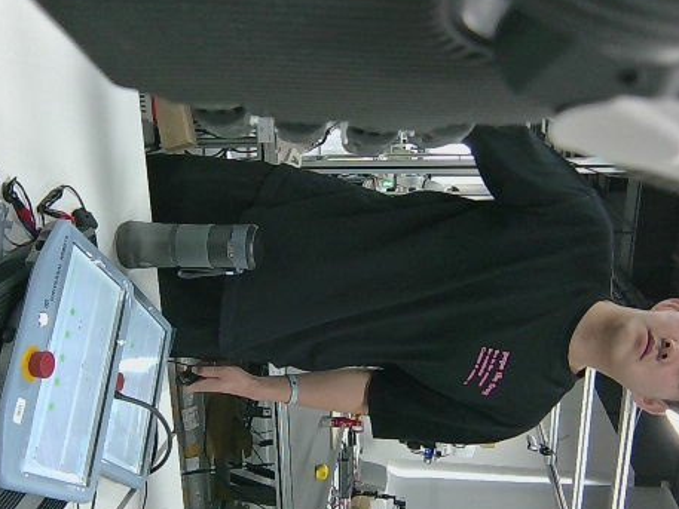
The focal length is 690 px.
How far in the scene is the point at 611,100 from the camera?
3.60 inches

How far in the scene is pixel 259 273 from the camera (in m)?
1.166

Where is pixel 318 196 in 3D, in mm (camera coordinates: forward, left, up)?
(1201, 37, 100)

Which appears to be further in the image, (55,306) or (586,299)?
(586,299)

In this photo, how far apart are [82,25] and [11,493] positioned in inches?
29.90

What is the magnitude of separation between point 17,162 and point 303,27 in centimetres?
81.2

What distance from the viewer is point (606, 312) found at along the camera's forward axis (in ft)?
3.753

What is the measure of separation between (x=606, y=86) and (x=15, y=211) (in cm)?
81.1

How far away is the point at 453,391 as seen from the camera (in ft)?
3.886

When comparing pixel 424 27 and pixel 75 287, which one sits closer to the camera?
pixel 424 27

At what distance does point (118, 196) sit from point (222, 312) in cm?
27.5

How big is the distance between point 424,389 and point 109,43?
118.0 centimetres

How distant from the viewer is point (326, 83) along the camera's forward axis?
3.94 inches

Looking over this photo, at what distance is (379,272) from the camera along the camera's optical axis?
1.149 m

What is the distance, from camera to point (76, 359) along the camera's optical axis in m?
0.771

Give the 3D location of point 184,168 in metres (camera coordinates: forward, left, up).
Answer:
(1.258, 0.284, 0.158)

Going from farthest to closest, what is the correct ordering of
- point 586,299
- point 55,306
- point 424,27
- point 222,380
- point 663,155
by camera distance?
point 222,380, point 586,299, point 55,306, point 663,155, point 424,27

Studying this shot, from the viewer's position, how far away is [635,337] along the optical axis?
1108 mm

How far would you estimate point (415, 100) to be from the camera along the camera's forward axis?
4.08 inches

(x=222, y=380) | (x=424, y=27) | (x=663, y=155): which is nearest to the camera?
(x=424, y=27)

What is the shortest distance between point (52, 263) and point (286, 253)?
48.4 cm

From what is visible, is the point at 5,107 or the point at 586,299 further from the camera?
the point at 586,299

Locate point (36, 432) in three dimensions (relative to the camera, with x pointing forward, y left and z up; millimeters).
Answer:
(691, 315, -185)
